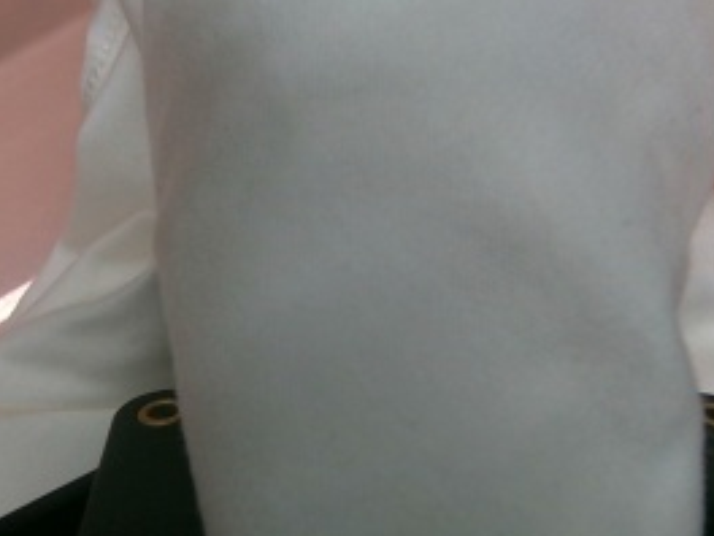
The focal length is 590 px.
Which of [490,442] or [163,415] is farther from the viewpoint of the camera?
[163,415]

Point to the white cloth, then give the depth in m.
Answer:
[428,274], 0.055 m

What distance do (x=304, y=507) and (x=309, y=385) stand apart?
11 mm

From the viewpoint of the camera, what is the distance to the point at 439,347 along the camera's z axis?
5.5 centimetres

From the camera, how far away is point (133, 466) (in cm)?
7.2

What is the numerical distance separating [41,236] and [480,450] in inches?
4.14

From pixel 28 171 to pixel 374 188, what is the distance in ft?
0.342

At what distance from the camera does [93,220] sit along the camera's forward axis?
12.2 centimetres

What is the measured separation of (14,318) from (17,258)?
0.016 m

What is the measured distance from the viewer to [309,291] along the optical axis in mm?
56

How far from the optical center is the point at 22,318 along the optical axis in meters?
0.112

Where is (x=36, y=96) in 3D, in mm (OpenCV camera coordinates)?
(-73, -39, 132)

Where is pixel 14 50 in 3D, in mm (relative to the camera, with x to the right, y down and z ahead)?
(-79, -50, 134)

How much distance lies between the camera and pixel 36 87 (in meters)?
0.132

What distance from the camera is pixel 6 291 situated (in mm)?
121

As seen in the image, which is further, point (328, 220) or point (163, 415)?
point (163, 415)

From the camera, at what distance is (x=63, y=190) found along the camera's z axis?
0.404ft

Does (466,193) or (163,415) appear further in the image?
(163,415)
